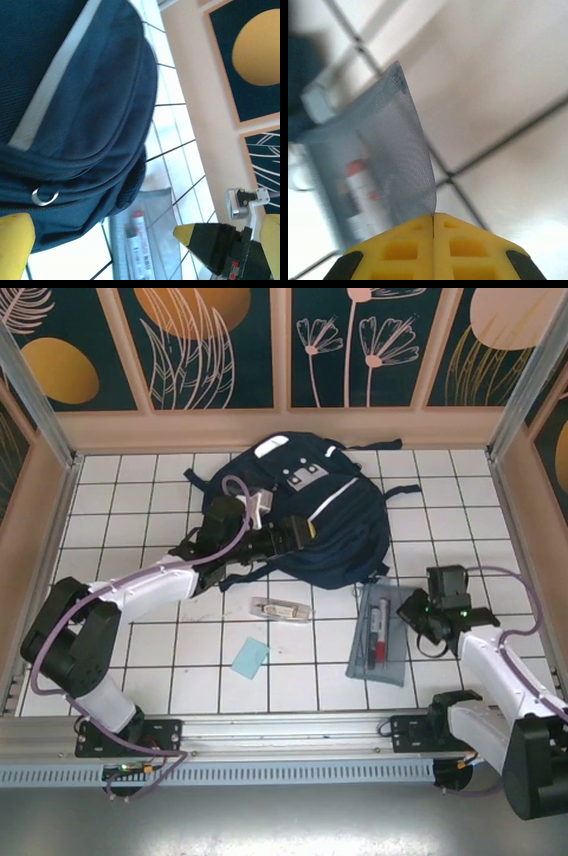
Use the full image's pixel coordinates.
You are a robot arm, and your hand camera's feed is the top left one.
What is the depth gap between the gripper fingertips and the bag seen at (46, 87), along the approach direction only? In cm, please. Answer in a sentence.
=> It's 7.5 centimetres.
For the next grasp on the bag seen at (46, 87), shift left or shift right? Answer in a sentence.
=> I'm going with left.
Up or down, and how much, to bring the fingers in line with the bag seen at (46, 87) in the wrist camera picture? In cm, please. Answer in a sentence.
=> Go 3.8 centimetres up.
